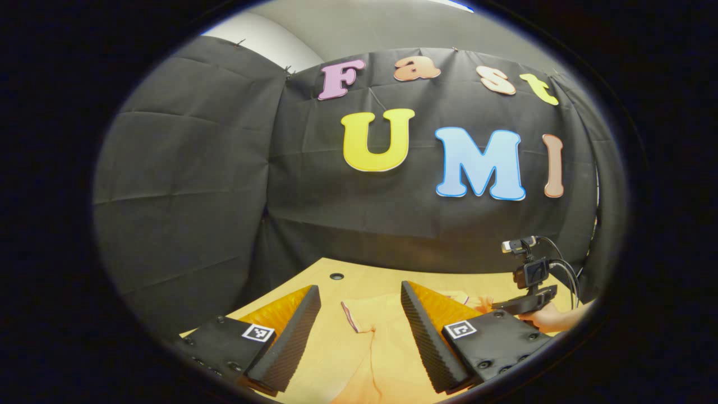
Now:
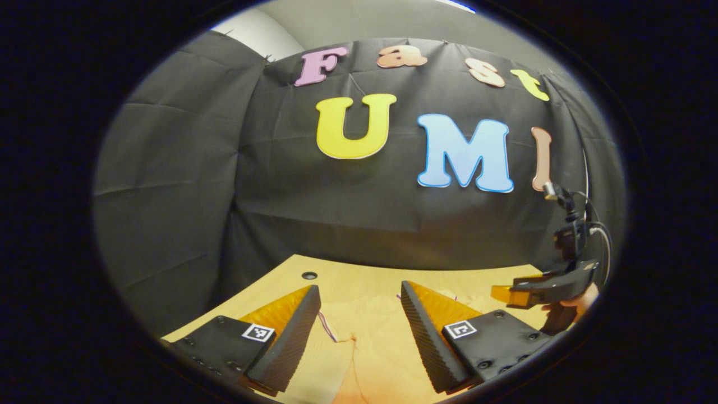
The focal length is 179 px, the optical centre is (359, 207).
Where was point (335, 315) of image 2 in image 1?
[358, 309]
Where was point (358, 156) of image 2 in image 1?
[381, 169]
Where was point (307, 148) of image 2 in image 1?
[334, 160]
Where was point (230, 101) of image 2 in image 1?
[257, 114]
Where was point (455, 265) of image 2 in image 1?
[470, 269]
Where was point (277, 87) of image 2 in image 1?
[302, 101]
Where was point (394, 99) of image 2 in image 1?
[412, 113]
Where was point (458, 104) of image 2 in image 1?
[471, 115]
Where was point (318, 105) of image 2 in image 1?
[343, 120]
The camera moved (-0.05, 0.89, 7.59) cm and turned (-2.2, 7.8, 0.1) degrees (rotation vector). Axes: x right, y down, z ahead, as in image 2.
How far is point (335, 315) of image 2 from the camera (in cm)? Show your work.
Same point in image 1: (358, 309)
Lens distortion: too large to triangulate
Estimated depth ≈ 39.6 cm
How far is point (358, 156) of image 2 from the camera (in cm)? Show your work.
Same point in image 1: (381, 169)
Lens distortion: too large to triangulate
Estimated depth ≈ 70.8 cm
